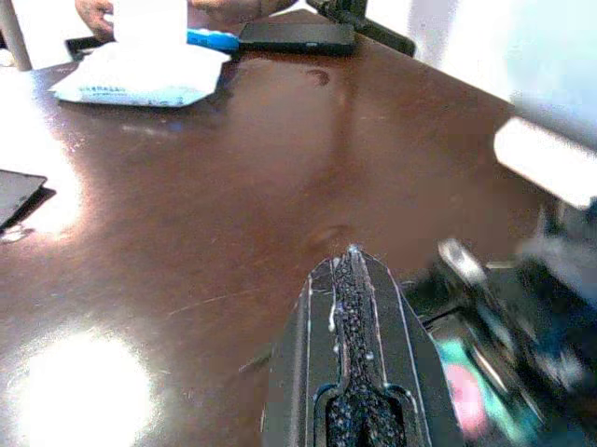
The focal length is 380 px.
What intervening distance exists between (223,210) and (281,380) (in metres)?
0.237

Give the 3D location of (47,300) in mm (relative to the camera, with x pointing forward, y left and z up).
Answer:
(231, 157, -48)

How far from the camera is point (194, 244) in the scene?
0.271m

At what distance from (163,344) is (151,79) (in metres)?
0.287

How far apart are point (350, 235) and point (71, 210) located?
0.214 m

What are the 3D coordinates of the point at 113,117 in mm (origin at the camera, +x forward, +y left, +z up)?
(391, 196, 109)

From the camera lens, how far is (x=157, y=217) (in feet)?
0.946

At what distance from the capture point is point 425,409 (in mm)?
62

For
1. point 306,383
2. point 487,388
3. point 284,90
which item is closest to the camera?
point 306,383

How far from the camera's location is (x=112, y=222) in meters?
0.282

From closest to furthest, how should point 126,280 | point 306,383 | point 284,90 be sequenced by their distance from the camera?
point 306,383 → point 126,280 → point 284,90

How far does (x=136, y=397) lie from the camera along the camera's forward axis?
0.193 metres

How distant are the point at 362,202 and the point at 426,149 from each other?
0.372 ft

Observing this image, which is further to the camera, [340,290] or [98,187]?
[98,187]

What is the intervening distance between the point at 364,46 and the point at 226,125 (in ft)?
0.994

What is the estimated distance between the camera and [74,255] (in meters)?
0.257

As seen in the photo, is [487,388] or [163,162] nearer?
[487,388]

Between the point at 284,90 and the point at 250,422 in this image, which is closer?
the point at 250,422

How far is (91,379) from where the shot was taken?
0.650 ft

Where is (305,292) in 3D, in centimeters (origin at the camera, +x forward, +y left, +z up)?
(8.9, -0.1, -1.7)

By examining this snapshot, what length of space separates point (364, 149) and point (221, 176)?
142 mm

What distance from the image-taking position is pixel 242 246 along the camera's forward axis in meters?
0.272

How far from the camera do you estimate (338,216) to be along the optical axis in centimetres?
30.1
